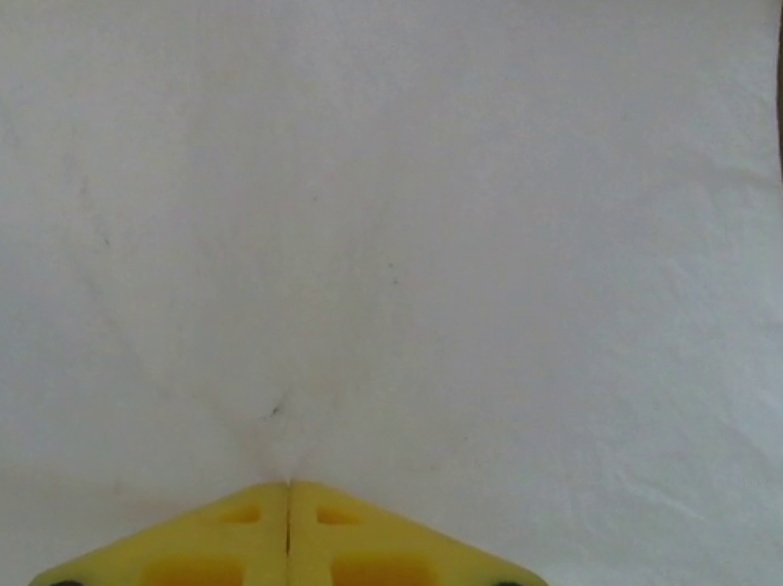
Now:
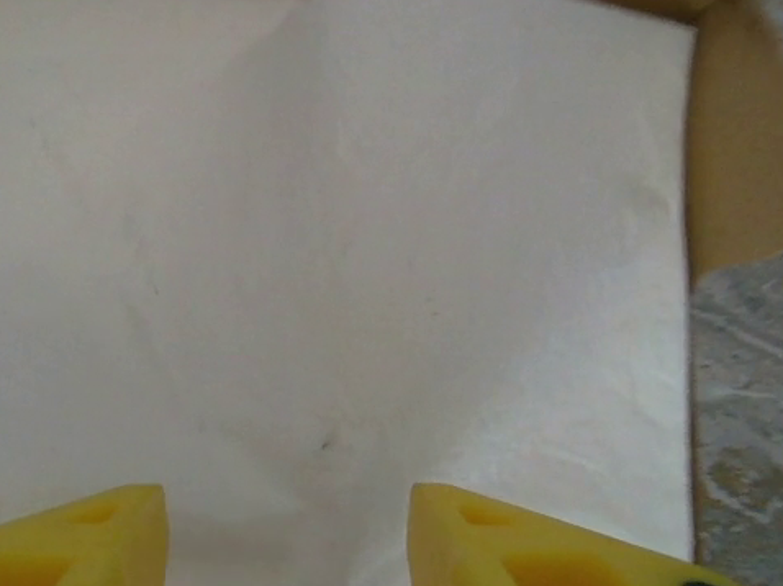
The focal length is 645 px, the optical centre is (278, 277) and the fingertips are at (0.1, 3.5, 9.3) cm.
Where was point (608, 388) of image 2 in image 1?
[703, 412]
